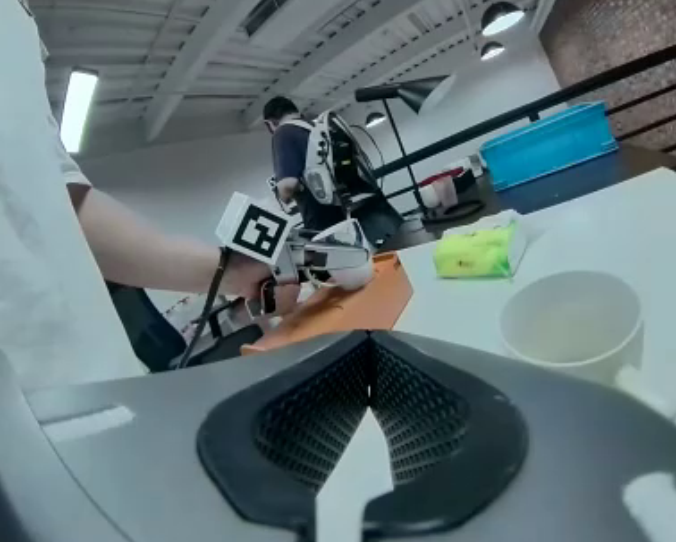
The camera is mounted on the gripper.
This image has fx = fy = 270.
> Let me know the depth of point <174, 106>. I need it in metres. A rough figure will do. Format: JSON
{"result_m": 2.67}
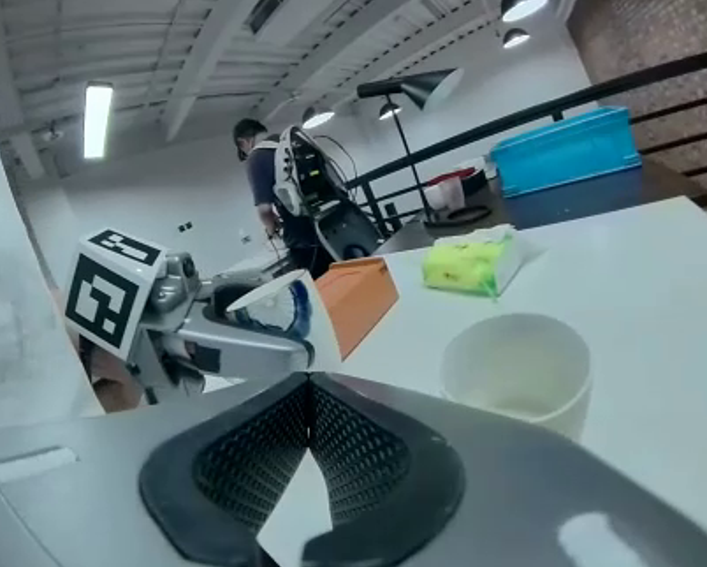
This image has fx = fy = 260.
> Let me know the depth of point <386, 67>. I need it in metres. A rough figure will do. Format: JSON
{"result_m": 4.03}
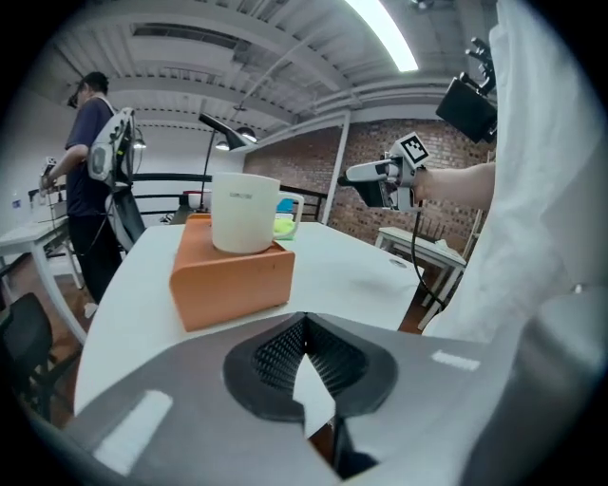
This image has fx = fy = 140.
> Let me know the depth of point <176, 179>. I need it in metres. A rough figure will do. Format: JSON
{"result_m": 1.14}
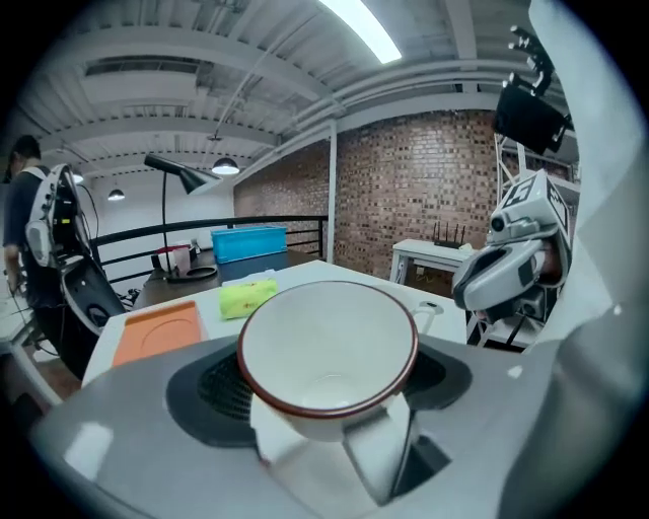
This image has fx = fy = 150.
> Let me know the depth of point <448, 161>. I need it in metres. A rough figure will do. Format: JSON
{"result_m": 1.30}
